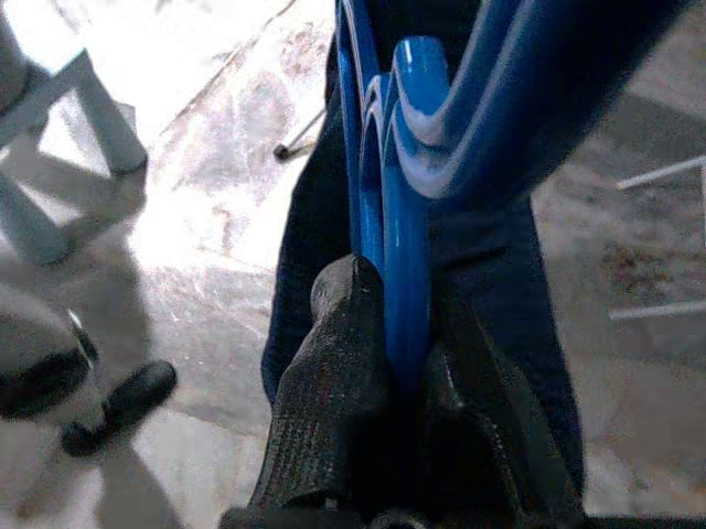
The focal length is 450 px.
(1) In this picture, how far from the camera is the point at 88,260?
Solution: 85.3 cm
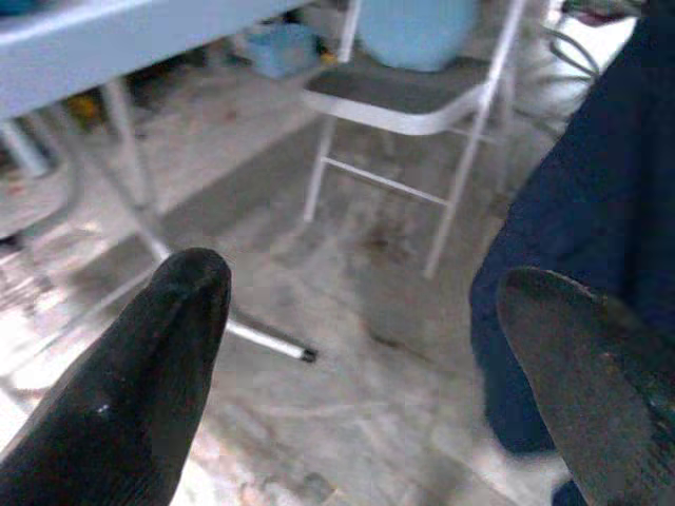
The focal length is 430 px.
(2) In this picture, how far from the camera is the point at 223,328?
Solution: 9.5 cm
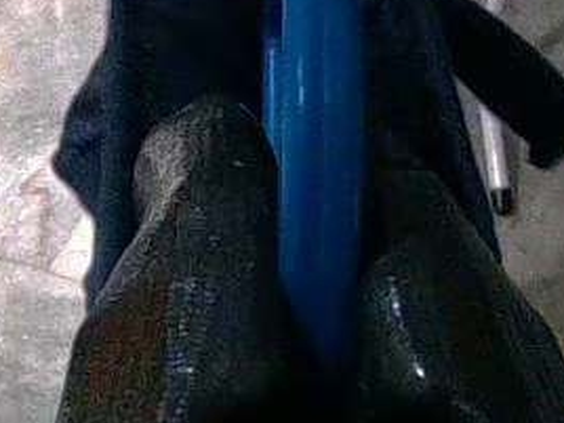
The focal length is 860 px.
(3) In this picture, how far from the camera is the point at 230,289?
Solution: 6.3 cm
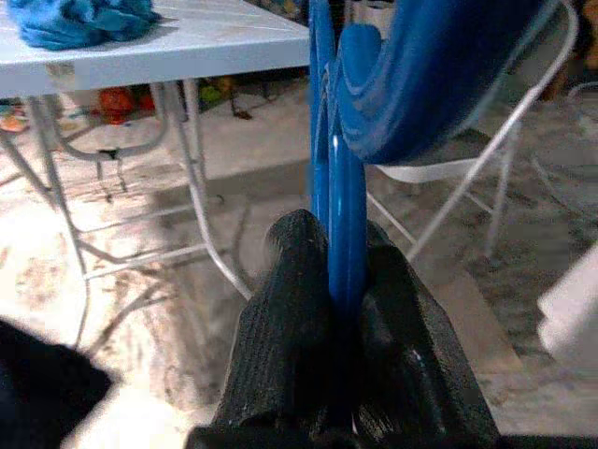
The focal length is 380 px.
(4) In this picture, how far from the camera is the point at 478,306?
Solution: 103.1 cm
